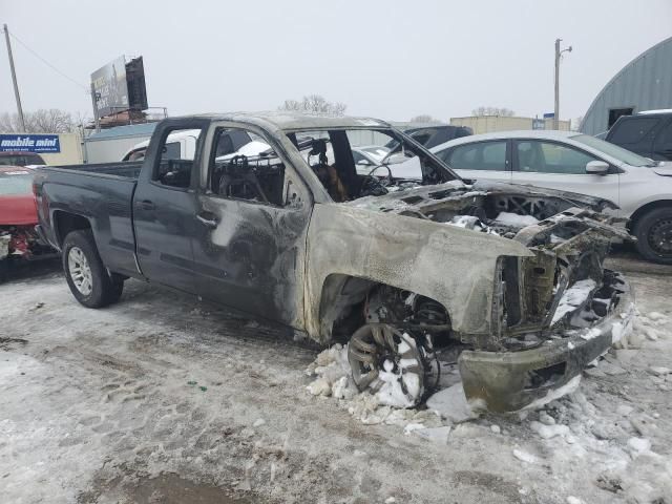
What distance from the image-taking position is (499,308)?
2.69 meters

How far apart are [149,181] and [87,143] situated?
25.2 m

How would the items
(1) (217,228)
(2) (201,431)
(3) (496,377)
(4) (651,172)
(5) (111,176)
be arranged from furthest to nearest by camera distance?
(4) (651,172) → (5) (111,176) → (1) (217,228) → (2) (201,431) → (3) (496,377)

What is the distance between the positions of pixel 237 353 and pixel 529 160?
14.8ft

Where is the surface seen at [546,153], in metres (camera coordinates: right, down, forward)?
(2.64, -1.23, 6.60)

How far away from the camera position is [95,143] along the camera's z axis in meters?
26.1

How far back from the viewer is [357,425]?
3188mm

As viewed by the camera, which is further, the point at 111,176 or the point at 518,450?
the point at 111,176

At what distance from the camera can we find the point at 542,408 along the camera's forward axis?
3223 mm

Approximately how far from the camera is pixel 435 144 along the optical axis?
11.8 m

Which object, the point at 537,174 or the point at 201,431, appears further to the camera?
the point at 537,174

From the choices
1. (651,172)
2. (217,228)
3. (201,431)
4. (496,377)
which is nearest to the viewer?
(496,377)

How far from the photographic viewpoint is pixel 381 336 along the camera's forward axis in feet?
11.0

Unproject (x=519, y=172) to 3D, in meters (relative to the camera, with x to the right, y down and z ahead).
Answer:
(2.34, -1.01, 6.73)

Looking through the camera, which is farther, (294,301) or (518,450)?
(294,301)

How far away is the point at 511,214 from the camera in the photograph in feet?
14.1

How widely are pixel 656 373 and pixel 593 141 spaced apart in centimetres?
397

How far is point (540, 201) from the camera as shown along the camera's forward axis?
4250 mm

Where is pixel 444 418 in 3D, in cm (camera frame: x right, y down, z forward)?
(65, 100, 317)

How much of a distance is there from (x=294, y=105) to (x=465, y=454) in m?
57.6

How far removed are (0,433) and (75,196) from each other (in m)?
2.58

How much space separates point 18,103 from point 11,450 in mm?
32944

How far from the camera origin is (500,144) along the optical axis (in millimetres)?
6910
